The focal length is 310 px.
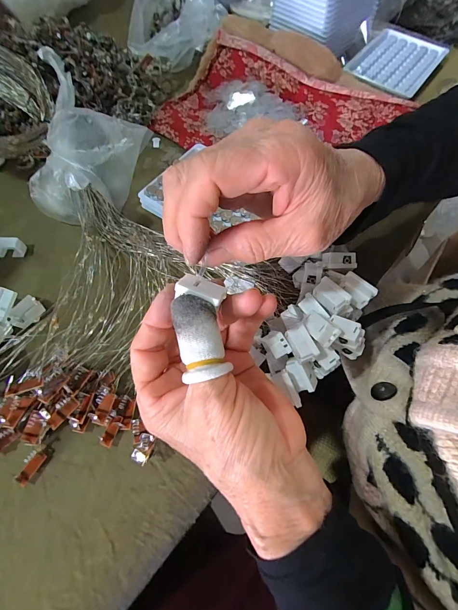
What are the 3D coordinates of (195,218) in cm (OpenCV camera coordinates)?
(-1.5, -3.9, 13.9)

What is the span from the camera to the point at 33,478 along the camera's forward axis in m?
0.217

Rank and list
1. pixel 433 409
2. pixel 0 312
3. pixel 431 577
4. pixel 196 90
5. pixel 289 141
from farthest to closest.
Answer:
1. pixel 196 90
2. pixel 0 312
3. pixel 431 577
4. pixel 433 409
5. pixel 289 141

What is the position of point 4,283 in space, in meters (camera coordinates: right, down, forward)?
(-0.211, -0.020, 0.288)

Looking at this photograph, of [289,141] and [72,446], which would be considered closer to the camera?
[289,141]

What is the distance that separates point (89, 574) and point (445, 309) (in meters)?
0.354

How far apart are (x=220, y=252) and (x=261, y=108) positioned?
0.290 m

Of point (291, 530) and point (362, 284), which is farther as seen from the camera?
point (362, 284)

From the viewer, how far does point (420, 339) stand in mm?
278

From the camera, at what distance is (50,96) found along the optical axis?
0.335 meters

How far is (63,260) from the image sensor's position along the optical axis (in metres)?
0.299

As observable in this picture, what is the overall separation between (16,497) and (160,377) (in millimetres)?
145

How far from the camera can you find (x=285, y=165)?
0.441 ft

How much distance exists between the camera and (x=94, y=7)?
19.97 inches

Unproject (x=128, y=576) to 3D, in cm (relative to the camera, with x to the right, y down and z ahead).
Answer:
(-6.4, 17.3, 19.6)

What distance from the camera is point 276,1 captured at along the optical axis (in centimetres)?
41.5

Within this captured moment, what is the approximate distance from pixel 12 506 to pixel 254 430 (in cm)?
18.9

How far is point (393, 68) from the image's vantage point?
0.421m

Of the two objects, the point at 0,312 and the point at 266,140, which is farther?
the point at 0,312

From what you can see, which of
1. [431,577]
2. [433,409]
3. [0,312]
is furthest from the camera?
[0,312]

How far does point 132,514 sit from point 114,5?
750 millimetres

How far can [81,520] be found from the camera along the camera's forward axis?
0.683ft

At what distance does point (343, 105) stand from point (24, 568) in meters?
0.526
